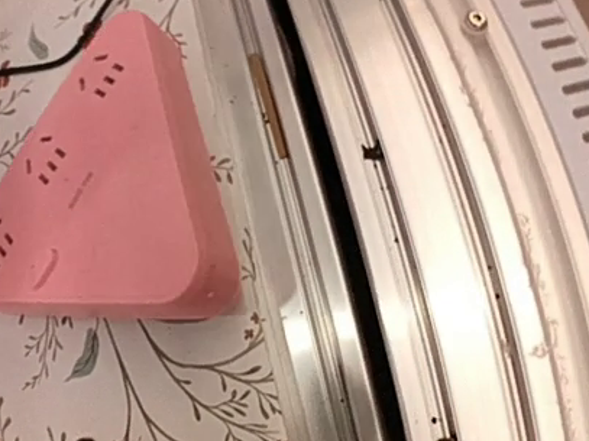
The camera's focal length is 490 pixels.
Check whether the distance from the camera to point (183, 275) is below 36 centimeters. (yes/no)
Yes.
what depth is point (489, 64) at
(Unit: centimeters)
18.9 centimeters.
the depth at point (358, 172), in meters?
0.194 meters.
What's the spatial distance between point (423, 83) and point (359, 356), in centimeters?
11.4 centimeters.
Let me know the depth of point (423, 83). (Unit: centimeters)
19.5 centimeters.
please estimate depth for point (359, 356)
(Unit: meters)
0.187 meters.
